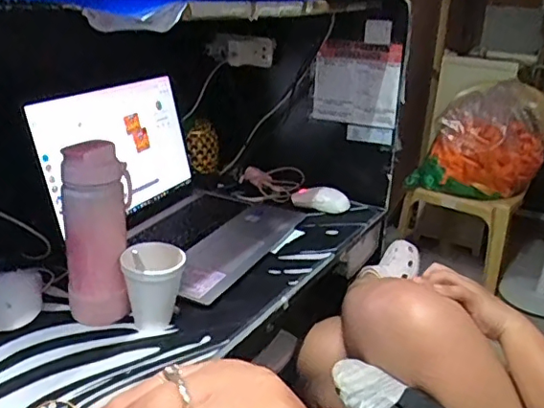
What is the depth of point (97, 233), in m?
0.643
